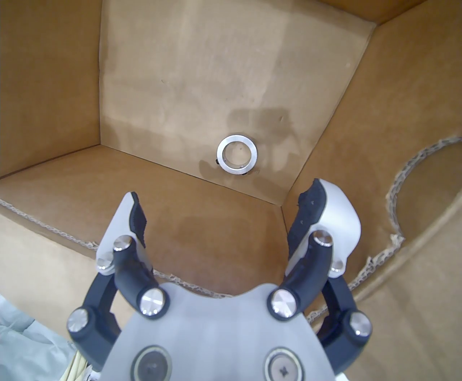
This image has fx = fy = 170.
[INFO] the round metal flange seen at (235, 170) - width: 5 cm
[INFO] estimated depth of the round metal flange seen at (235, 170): 22 cm
